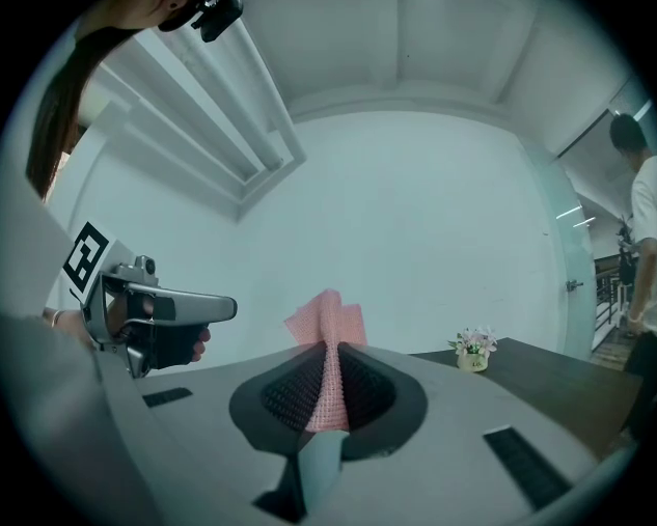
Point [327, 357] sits 9.8 cm from the camera.
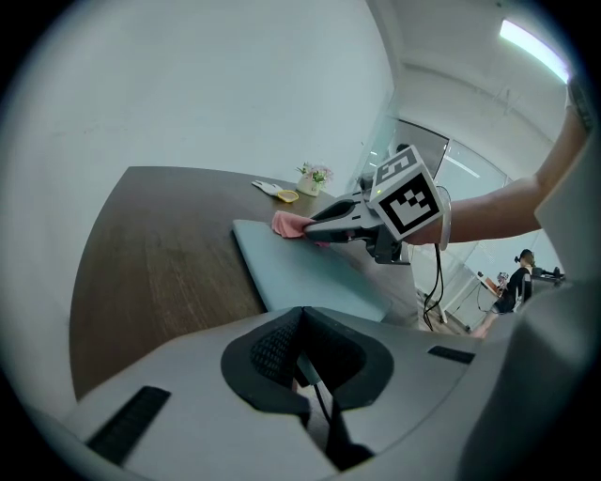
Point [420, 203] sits 12.4 cm from the camera.
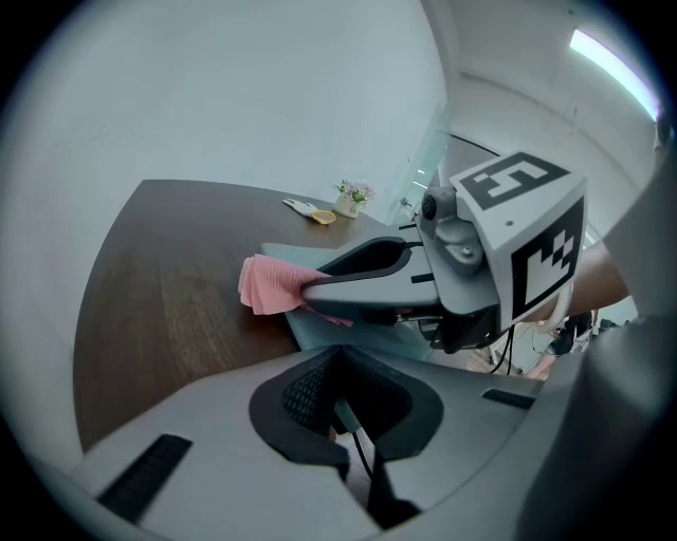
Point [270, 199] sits 48.6 cm from the camera.
